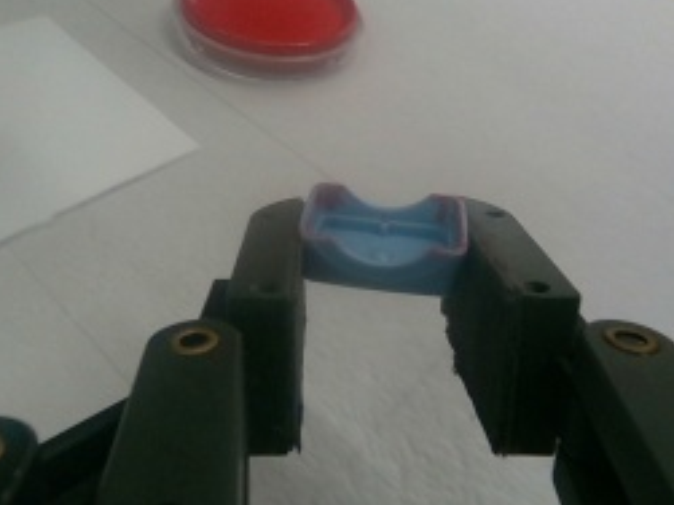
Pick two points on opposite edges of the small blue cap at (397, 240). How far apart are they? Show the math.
True size: about 2.3 cm
Edge pixels: (301, 231), (467, 248)
Size in pixels = sqrt((467 - 301)^2 + (248 - 231)^2) = 167 px
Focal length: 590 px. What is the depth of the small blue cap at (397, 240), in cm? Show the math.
Distance from the camera = focal length * true size / size in pixels = 590 * 2.3 / 167 = 8.1 cm
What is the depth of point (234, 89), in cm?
22.3
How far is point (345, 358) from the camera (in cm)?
15.2
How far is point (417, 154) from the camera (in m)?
0.214
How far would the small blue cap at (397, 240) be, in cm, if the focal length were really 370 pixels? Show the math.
Distance from the camera = focal length * true size / size in pixels = 370 * 2.3 / 167 = 5.1 cm
